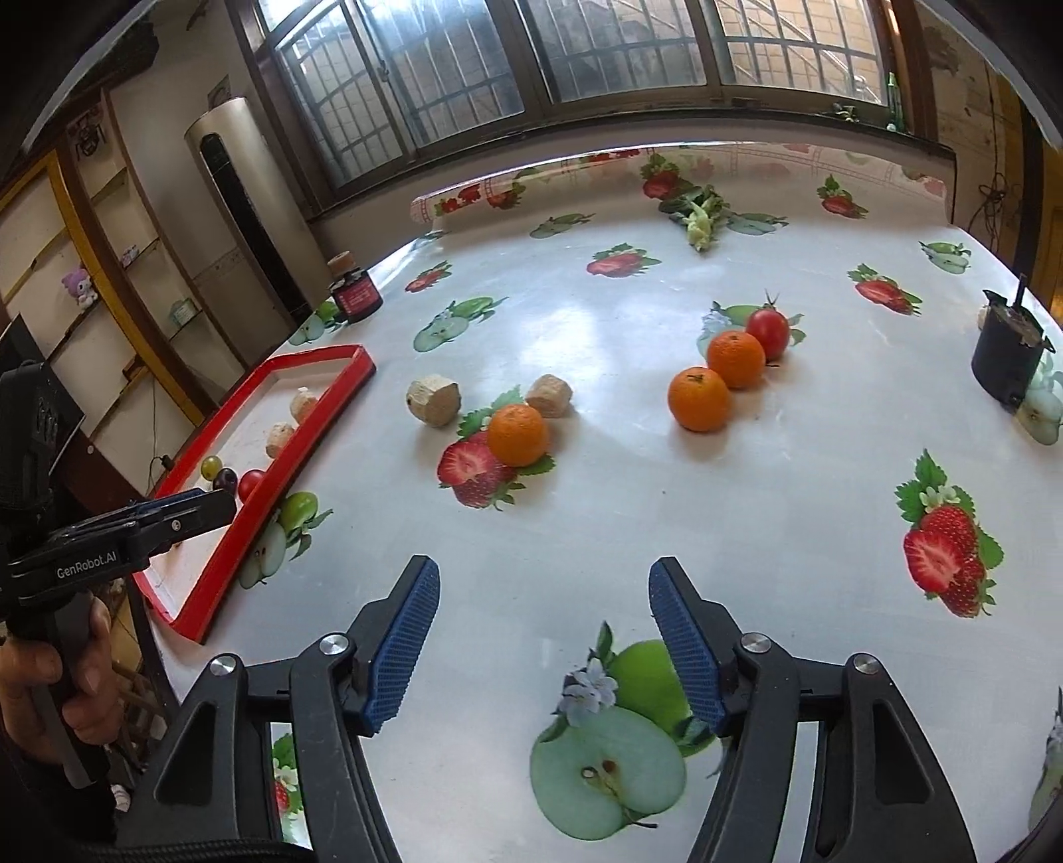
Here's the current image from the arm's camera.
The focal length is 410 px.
Operator: Numbering the items starting from the image's right edge, which gets number 1, the orange seen at column 699, row 399 or the rough beige chunk seen at column 433, row 399?
Robot: the orange
Operator: To tow the orange seen at column 699, row 399 over to the rough beige chunk seen at column 433, row 399, which way should the robot drag it, right or left?
Robot: left
